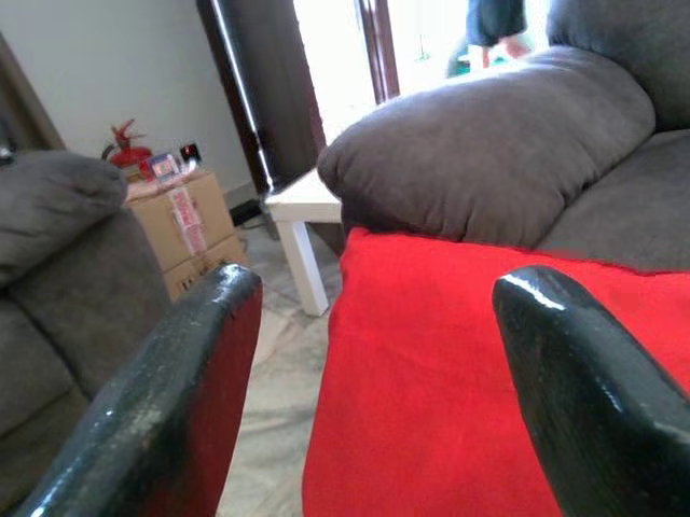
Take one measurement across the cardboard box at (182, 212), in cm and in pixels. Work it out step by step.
Real size ≈ 16.8 cm
Opposite edges: (171, 189), (202, 252)
Apparent size = √((202 − 171)² + (252 − 189)²) = 70 px
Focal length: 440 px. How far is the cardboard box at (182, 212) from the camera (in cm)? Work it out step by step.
Depth = focal length × real size ÷ apparent size = 440 × 16.8 ÷ 70 = 105.6 cm
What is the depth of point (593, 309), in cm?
7.5
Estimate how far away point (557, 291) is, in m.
0.082
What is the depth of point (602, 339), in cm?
6.7
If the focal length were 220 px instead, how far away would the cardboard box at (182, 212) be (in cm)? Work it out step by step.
Depth = focal length × real size ÷ apparent size = 220 × 16.8 ÷ 70 = 52.8 cm
